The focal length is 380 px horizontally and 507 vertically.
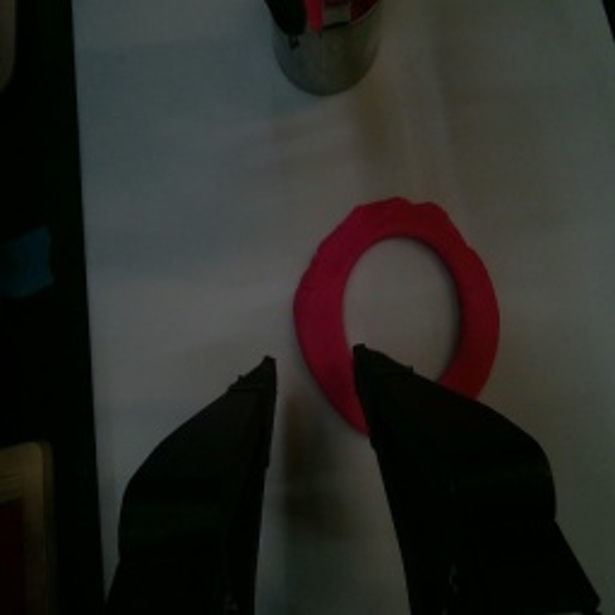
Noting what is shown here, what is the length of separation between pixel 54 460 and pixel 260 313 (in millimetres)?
112

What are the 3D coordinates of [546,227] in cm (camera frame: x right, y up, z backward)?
(11.9, 3.2, -18.6)

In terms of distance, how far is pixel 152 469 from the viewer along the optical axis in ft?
0.250

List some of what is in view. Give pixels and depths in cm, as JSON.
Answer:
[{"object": "metal cutter", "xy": [332, 37], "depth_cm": 17.5}]

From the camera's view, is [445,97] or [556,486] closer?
[556,486]

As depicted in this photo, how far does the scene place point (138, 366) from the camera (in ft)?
0.601

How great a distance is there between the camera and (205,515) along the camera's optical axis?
70 millimetres

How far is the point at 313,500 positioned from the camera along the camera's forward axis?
0.563 ft

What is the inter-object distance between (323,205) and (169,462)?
0.136 metres

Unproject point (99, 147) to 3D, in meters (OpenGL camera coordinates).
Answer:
(-0.113, 0.067, -0.201)

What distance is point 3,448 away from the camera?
17.5 cm

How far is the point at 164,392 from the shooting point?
18.1 cm

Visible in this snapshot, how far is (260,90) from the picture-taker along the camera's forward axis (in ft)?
0.665

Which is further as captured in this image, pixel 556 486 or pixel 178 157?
pixel 178 157

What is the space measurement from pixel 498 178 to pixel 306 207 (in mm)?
99

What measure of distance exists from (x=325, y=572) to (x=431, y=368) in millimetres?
85

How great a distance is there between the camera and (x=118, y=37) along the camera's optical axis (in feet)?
0.690
